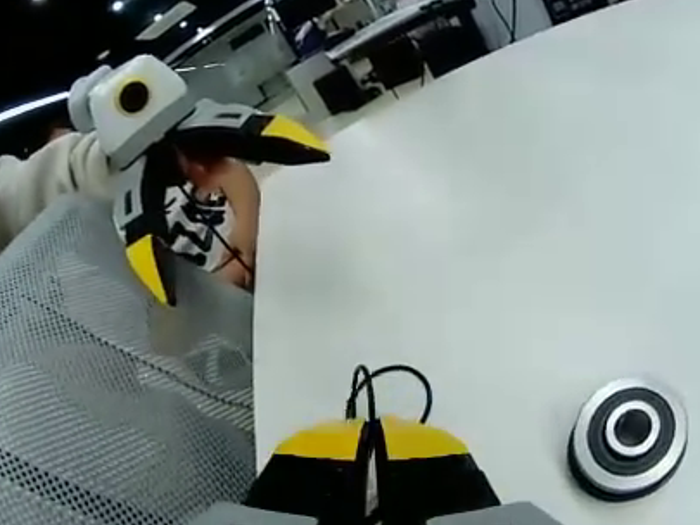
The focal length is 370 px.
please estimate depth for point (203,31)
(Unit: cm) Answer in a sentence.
Seen from the camera, point (203,31) lies at a depth of 391.8 cm.
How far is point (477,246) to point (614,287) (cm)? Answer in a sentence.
The 3D distance between point (477,246) and point (614,287) comes to 8.8 cm.
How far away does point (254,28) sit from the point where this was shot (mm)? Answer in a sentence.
Measured from the camera, point (254,28) is 3995 mm away.
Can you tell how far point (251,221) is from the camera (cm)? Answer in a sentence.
Point (251,221) appears at a camera distance of 65.2 cm.
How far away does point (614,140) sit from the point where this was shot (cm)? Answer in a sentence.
The depth of point (614,140) is 20.5 cm.
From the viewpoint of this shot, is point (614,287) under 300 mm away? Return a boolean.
true
